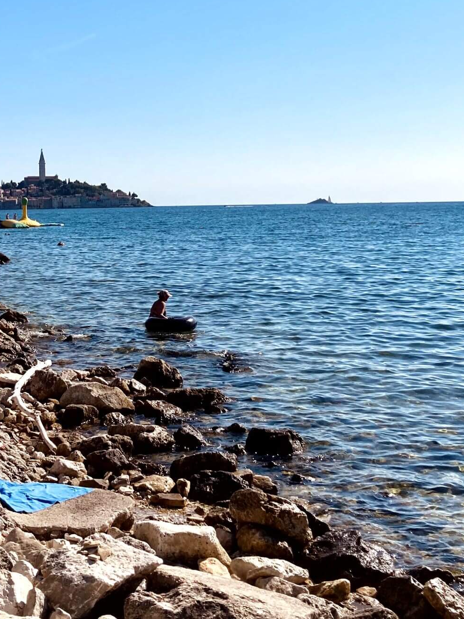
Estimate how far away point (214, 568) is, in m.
6.211
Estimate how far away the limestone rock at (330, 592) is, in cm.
647.7
